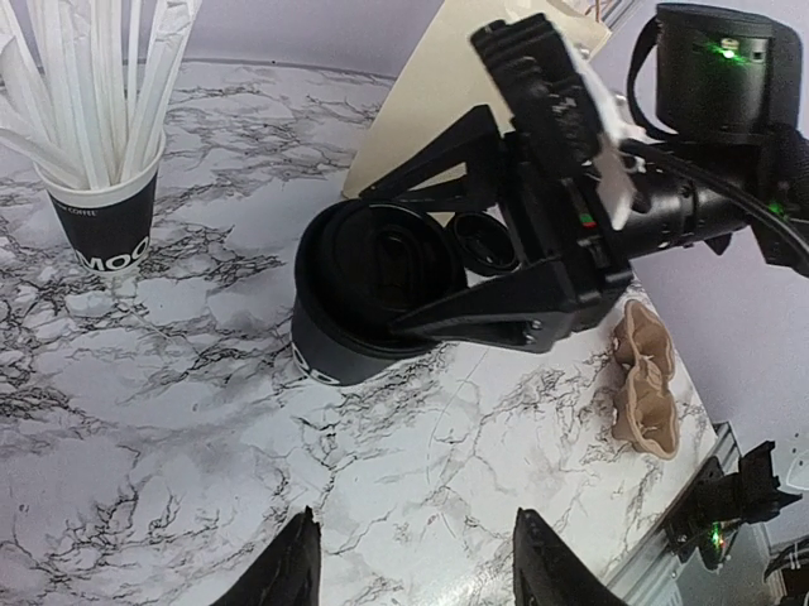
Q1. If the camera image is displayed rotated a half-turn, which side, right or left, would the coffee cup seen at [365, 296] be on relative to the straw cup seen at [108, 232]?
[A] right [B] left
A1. B

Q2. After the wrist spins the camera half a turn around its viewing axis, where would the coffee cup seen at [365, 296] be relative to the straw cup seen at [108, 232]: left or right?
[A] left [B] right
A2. A

